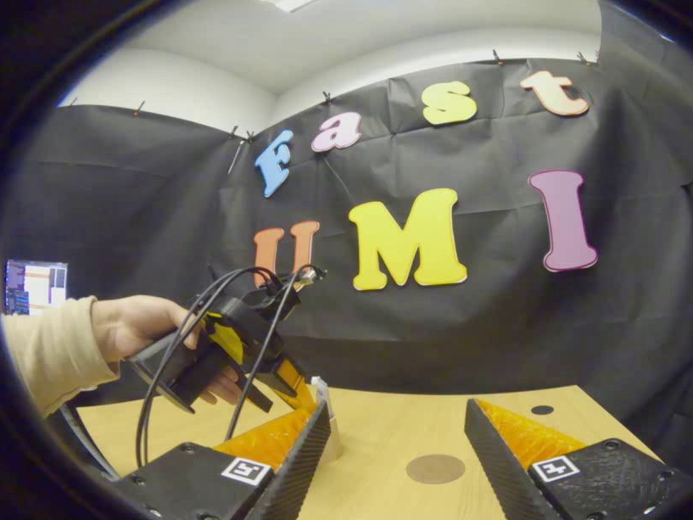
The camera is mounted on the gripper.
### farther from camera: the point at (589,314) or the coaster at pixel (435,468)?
the point at (589,314)

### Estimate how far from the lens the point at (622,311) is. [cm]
about 39.4 cm

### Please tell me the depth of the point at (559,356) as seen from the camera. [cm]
about 49.7 cm

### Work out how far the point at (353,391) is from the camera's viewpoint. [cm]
about 73.1 cm

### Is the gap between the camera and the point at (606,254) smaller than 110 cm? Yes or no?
yes

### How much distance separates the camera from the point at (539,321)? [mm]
about 544 mm

